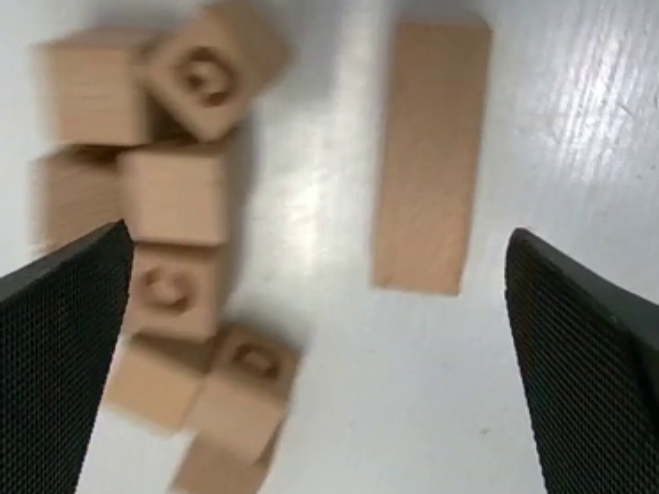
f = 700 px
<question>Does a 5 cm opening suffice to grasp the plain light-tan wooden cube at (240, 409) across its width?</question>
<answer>yes</answer>
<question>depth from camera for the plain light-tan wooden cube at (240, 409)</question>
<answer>24.0 cm</answer>
